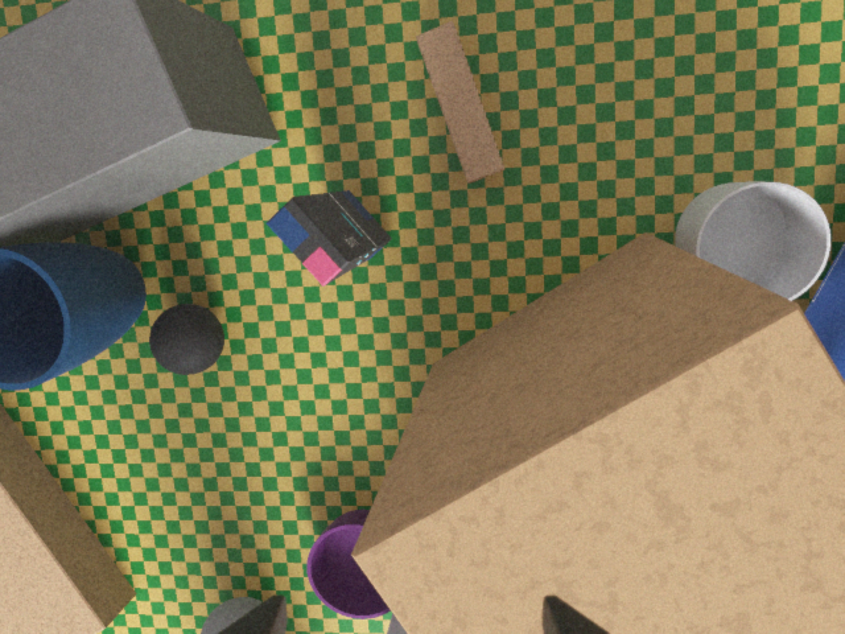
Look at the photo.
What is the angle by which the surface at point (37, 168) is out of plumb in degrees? around 90 degrees
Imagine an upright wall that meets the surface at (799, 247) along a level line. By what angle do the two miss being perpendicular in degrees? around 89 degrees
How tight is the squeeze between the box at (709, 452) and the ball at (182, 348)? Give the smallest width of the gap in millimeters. around 106 millimetres
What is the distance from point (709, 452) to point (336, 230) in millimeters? around 162 millimetres
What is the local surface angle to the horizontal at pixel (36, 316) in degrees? around 81 degrees
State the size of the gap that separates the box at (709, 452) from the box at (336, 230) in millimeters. around 62 millimetres
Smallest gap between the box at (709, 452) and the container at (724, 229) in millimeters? around 5 millimetres
